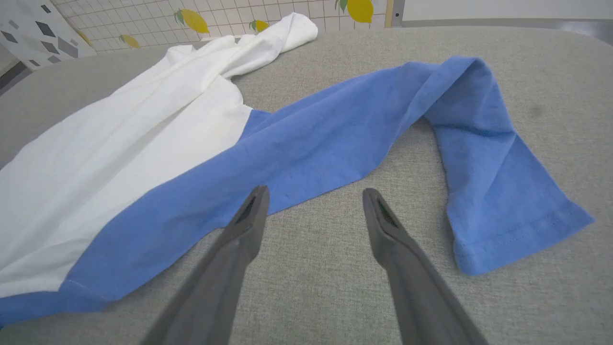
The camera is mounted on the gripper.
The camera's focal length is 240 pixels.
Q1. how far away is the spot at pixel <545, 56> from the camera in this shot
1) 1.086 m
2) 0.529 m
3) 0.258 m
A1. 3

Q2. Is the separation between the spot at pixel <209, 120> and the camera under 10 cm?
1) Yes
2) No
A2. 2

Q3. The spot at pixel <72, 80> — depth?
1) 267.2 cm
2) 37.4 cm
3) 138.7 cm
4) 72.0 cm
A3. 2

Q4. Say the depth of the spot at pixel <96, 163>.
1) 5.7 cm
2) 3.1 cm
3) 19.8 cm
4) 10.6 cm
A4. 3

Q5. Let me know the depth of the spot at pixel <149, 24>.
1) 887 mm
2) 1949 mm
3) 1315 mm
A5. 1

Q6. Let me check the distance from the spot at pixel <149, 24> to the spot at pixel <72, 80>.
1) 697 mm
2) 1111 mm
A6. 1

